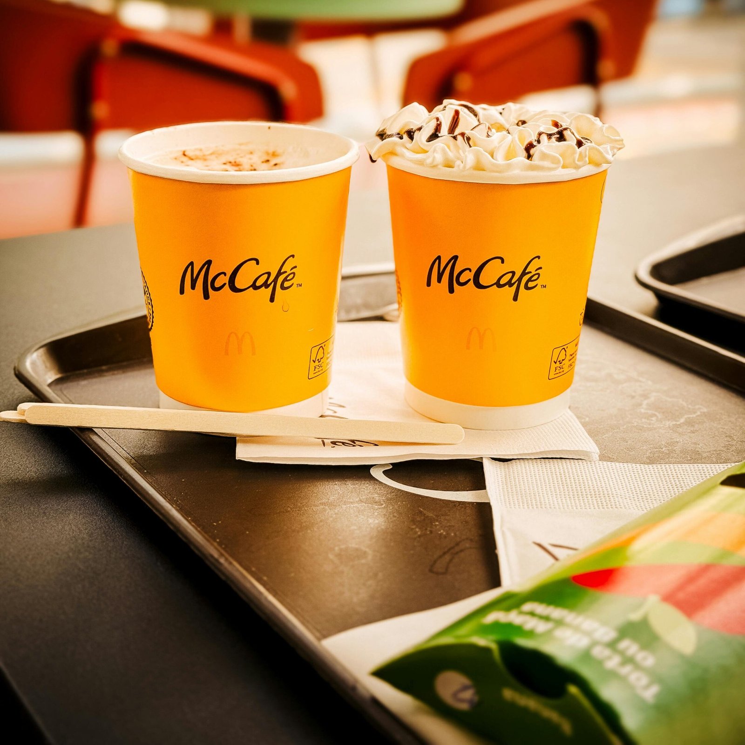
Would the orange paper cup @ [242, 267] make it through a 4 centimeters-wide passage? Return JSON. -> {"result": false}
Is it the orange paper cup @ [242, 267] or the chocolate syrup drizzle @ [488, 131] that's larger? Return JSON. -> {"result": "orange paper cup"}
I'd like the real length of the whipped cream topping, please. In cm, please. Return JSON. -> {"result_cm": 8.0}
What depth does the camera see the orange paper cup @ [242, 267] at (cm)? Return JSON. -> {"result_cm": 41.2}
